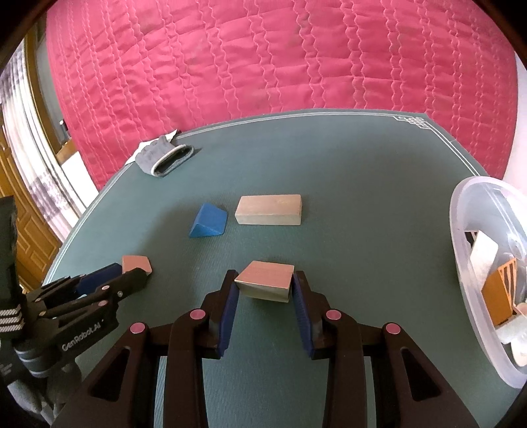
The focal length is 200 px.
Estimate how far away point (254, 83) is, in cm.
38.2
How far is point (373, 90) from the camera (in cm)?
34.0
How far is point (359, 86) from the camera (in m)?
0.344
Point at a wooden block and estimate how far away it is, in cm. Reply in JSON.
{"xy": [279, 210], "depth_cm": 17.8}
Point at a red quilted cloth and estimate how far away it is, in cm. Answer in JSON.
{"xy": [138, 70], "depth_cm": 35.3}
